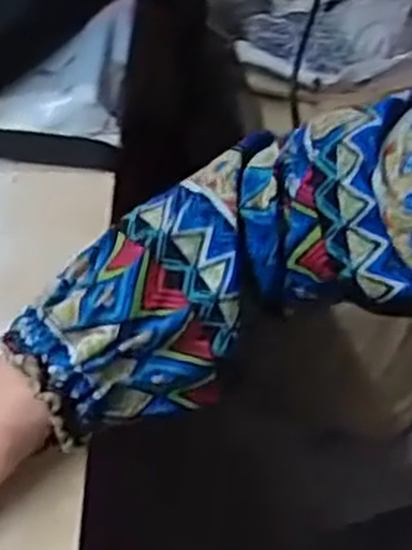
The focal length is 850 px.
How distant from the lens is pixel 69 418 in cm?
41.6

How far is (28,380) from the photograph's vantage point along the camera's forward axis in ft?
1.322

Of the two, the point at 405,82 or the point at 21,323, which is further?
the point at 405,82

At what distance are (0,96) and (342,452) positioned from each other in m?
0.818

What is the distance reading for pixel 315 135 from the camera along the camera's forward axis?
41.1 centimetres

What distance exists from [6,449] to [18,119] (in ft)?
0.850

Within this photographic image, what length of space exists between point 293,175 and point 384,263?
0.060 metres

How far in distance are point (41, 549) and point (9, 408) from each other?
0.072m

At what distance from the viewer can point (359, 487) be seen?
1251 mm

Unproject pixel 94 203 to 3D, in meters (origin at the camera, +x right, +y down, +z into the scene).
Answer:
(-0.072, -0.047, 0.547)

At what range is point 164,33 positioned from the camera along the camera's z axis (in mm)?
874

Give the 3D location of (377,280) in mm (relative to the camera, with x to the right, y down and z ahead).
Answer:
(77, 2, 394)

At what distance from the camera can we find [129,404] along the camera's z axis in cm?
43.7

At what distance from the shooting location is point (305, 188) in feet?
1.305

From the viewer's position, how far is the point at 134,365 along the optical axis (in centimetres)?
41.8

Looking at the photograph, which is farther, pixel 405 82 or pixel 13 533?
pixel 405 82

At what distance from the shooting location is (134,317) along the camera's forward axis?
41.2 cm

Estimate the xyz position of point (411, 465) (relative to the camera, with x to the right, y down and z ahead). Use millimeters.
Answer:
(291, 268, 1275)

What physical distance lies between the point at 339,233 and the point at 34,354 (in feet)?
0.510

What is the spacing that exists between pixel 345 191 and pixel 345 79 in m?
0.547
